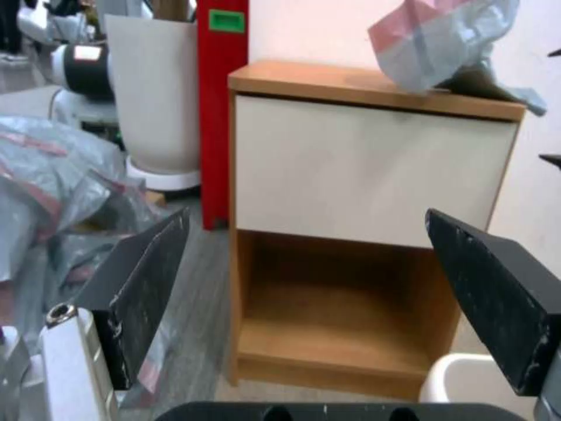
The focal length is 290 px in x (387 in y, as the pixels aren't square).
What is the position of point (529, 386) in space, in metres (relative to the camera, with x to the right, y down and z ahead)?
(0.067, 0.035, 0.075)

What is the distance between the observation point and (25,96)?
238.3 centimetres

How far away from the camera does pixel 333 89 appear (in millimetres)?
354

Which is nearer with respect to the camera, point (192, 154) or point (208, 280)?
point (208, 280)

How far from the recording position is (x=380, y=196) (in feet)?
1.303

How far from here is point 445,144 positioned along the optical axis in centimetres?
36.8

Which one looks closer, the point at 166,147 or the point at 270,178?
the point at 270,178

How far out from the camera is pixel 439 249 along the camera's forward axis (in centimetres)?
11.1

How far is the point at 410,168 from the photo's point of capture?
14.99 inches

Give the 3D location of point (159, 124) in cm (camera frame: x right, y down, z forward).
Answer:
(-40.9, -21.9, 97.5)

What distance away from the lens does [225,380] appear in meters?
0.568

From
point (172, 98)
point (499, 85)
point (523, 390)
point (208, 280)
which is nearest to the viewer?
point (523, 390)

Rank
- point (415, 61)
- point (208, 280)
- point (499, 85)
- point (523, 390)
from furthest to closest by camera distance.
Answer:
1. point (208, 280)
2. point (499, 85)
3. point (415, 61)
4. point (523, 390)

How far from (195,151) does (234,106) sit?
0.731 m

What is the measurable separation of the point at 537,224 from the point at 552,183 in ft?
0.285

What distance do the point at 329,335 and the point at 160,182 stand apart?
772 millimetres

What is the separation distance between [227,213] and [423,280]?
2.018ft

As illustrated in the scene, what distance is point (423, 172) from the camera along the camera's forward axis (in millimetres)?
382

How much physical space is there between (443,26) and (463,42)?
0.026 metres

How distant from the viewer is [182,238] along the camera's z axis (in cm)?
11.3

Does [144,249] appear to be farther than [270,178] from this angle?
No

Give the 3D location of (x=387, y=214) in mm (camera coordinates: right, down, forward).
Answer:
(155, 4, 405)
